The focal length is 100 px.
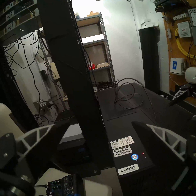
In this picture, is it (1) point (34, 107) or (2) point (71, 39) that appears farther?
(1) point (34, 107)

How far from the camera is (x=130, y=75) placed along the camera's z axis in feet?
6.111

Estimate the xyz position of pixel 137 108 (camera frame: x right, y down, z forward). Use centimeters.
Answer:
(18.3, 5.0, 43.1)

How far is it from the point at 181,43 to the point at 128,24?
98.3 centimetres

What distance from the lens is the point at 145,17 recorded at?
1.389 meters

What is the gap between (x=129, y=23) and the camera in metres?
1.508

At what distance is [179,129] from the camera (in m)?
0.263

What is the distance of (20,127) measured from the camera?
1.354ft

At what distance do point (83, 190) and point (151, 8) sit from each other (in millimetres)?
2229

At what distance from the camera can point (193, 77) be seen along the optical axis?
2.672 feet

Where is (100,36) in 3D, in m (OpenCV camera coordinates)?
(0.038, -0.883, 1.295)

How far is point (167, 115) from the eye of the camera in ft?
1.102

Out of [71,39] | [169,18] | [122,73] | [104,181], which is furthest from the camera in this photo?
[122,73]

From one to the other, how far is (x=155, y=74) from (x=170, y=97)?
488 millimetres

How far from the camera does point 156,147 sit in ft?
0.217

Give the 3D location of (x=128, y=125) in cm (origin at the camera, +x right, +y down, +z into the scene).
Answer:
(11.4, 10.2, 35.1)

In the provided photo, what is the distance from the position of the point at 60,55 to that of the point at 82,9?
155.0cm

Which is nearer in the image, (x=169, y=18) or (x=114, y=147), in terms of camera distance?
(x=114, y=147)

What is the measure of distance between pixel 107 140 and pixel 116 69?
1428 mm

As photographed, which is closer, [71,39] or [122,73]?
[71,39]

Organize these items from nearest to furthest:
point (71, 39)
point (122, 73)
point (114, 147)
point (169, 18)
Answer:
point (114, 147) → point (71, 39) → point (169, 18) → point (122, 73)

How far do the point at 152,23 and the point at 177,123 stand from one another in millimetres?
1670

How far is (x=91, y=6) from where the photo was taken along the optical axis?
1.353 m
